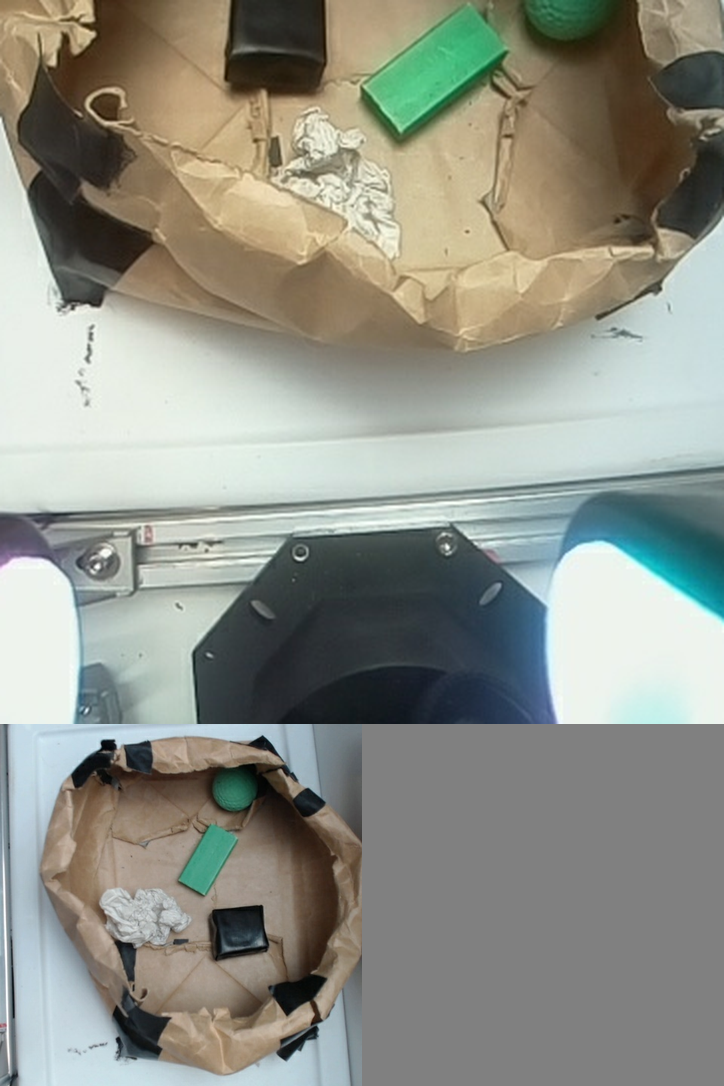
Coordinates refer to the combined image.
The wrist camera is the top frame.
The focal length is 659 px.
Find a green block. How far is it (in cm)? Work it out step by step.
Pixel: (432, 72)
Edges: (379, 114), (492, 26)
Size in the image = sqrt((492 - 379)**2 + (114 - 26)**2) = 143 px
Physical size ~ 6.5 cm
Distance = focal length * physical size / size in the image = 659 * 6.5 / 143 = 30.0 cm
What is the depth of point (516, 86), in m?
0.301
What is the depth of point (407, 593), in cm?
25.8
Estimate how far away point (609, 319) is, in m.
0.293
